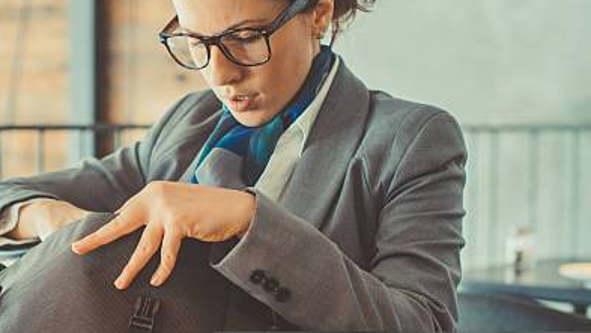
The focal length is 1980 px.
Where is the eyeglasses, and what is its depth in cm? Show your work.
Position in the image: (227, 41)
Endpoints: (169, 53), (306, 8)
Size in pixels = √((306 - 169)² + (53 - 8)²) = 144 px
Physical size ≈ 14.9 cm
Distance = focal length × physical size / size in pixels = 1980 × 14.9 / 144 = 204.9 cm
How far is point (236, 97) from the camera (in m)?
2.093
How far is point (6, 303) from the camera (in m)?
1.782
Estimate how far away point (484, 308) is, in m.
2.506
